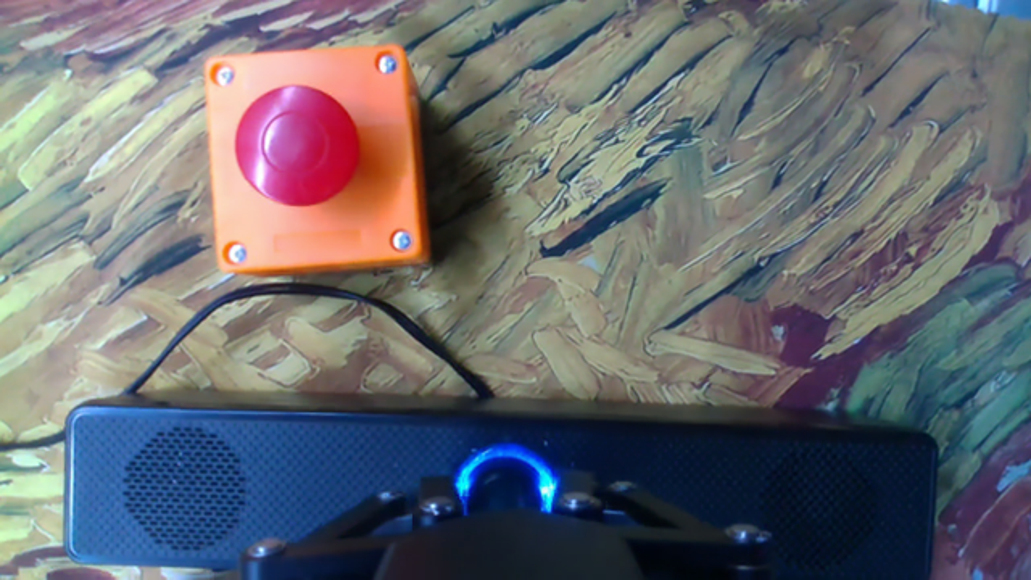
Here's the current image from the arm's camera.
> Toward which side of the image, left or right, must the speaker at x=195, y=474 move to be horizontally centred?
[A] right
[B] left
A
> In the frame, is the red push button at x=314, y=153 to the right or to the left of the knob at x=508, y=480?
[A] left
[B] right
A
> vertically in the picture, does the red push button at x=314, y=153 go down or up to reach the knob at x=508, y=480?
[A] up
[B] down
B
> With the gripper camera view in mind, would the red push button at x=314, y=153 be narrower than 9 centimeters?
[A] No
[B] Yes
B
> Down or up: in the picture, where is the red push button at x=314, y=153 compared with the speaker at x=195, y=474?
[A] up
[B] down
A
